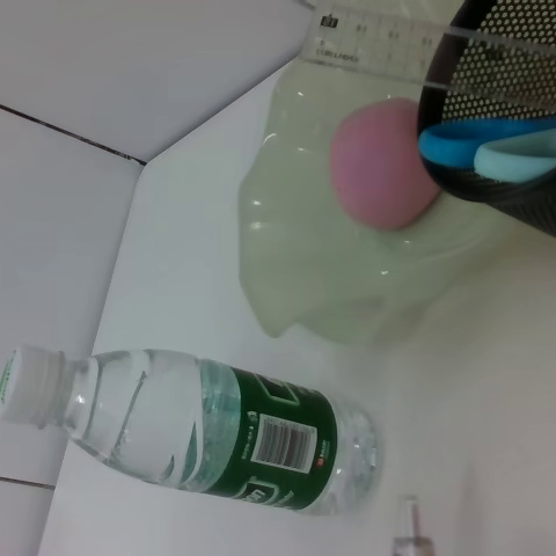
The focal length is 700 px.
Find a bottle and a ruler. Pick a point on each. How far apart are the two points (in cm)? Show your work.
Bottle: at (175, 419), depth ~ 29.8 cm
Ruler: at (360, 41), depth ~ 21.2 cm
Difference in the image plane ~ 14.4 cm
Depth difference = 29.8 - 21.2 = 8.6 cm
Total distance = sqrt(difference in the image plane**2 + depth difference**2) = sqrt(14.4**2 + 8.6**2) = 16.8 cm
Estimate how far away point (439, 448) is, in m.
0.31
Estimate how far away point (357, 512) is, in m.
0.34
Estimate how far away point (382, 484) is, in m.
0.33
